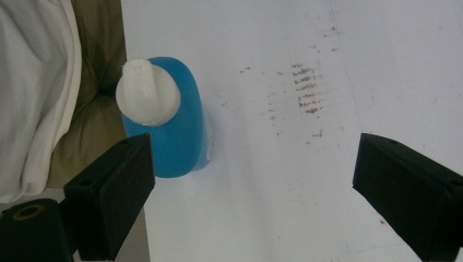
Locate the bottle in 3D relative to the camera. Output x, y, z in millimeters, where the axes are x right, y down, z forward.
(-38, -16, 126)
